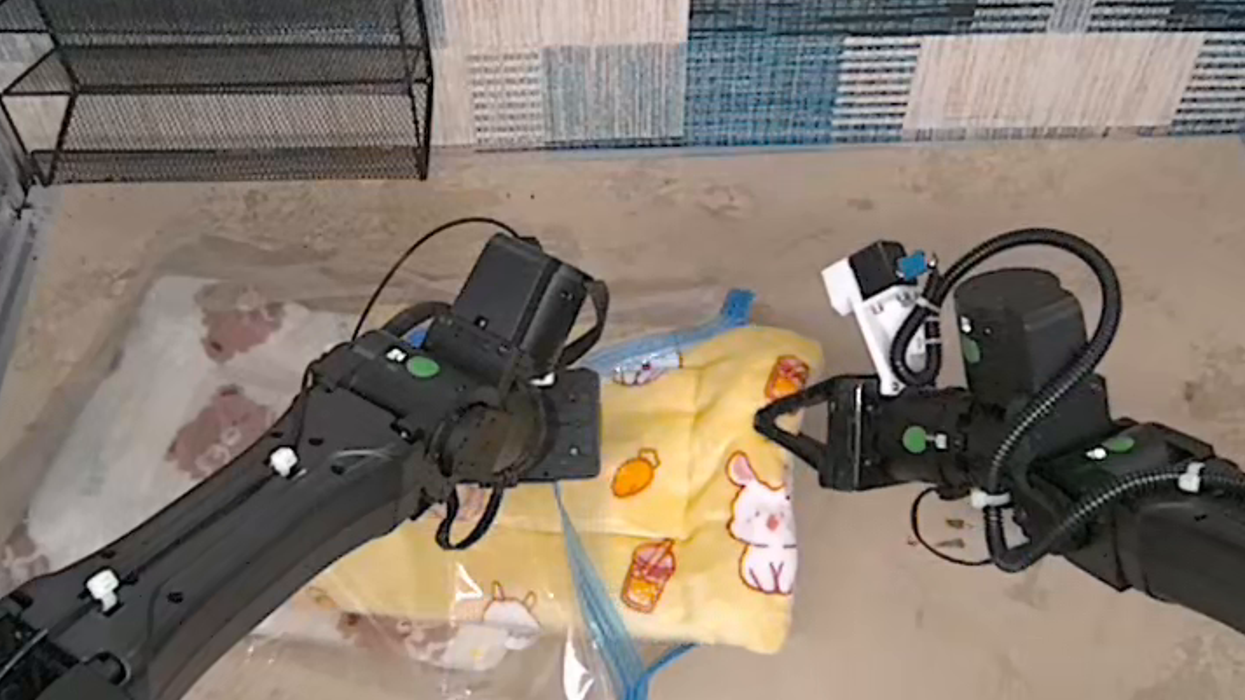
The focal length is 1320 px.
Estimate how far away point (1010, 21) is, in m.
1.169
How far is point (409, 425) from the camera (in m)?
0.593
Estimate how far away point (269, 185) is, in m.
1.213
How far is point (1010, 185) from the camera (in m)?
1.201
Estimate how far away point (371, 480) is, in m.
0.569
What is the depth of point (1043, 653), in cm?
92.9
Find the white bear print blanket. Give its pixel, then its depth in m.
(203, 356), 1.044 m
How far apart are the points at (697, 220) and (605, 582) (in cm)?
42.1
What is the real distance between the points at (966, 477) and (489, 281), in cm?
29.7
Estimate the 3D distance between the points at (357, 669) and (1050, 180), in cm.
74.3
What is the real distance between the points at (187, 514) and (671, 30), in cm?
74.4
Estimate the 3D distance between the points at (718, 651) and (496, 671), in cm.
16.4
